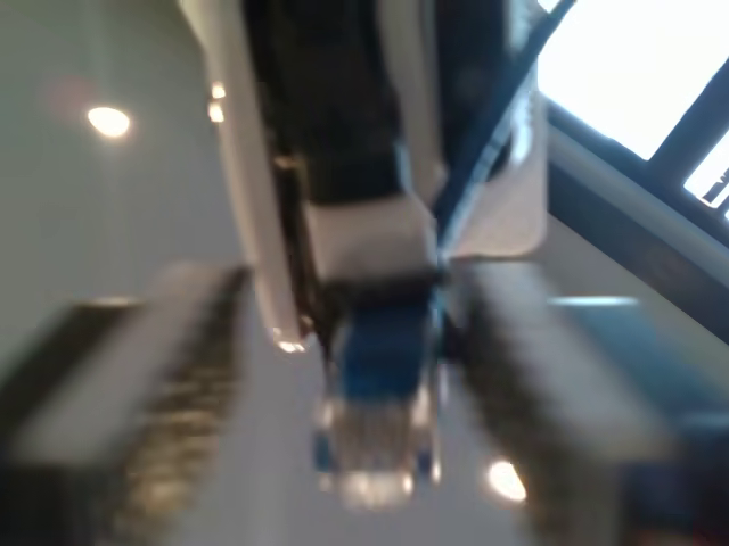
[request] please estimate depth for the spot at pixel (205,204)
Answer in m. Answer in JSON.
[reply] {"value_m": 1.799}
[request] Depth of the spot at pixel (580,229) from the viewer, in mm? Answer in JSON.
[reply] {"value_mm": 1942}
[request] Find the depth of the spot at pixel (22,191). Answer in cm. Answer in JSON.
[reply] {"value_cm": 157.2}
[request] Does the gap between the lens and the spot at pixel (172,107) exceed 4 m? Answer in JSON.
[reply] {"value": false}
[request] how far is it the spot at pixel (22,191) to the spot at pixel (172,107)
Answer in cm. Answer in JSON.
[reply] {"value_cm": 44.8}
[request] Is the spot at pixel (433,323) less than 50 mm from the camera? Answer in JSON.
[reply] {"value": false}
